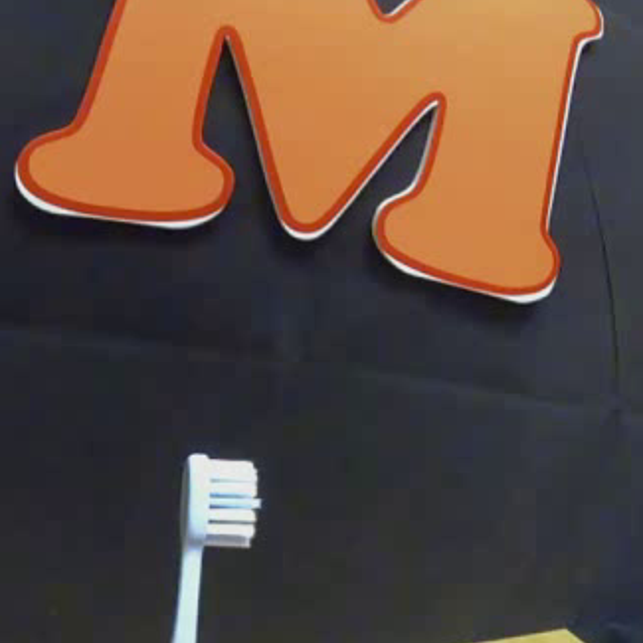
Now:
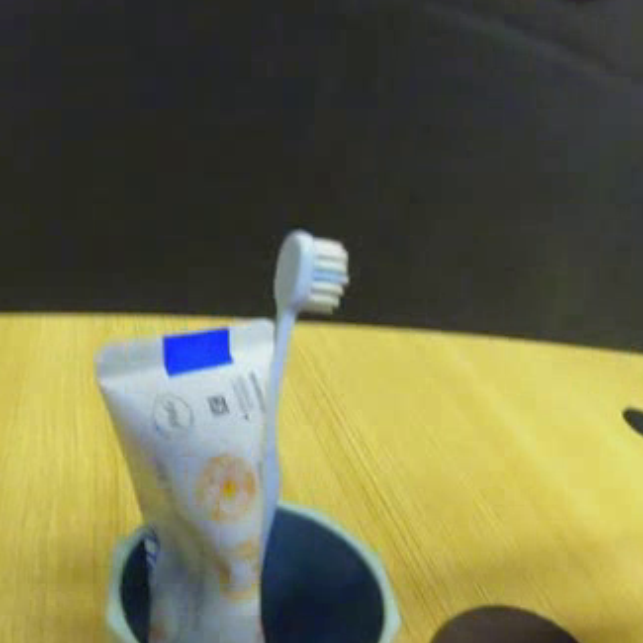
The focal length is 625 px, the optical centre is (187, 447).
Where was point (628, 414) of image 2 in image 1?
out of view
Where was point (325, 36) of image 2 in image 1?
[255, 422]
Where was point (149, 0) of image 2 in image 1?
[84, 394]
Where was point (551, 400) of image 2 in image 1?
out of view
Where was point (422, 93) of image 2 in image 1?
[347, 465]
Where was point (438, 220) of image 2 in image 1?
[358, 570]
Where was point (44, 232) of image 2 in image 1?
out of view
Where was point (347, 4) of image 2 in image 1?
[278, 387]
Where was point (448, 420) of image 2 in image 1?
out of view
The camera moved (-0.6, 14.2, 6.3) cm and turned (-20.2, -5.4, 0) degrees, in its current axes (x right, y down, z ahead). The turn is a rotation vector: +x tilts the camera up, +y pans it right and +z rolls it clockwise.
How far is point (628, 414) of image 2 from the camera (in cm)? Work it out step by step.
In image 1: out of view, so can't triangulate
Estimated depth ≈ 50.2 cm
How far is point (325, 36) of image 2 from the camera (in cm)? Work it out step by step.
In image 1: (255, 422)
Lens distortion: too large to triangulate
Estimated depth ≈ 31.8 cm
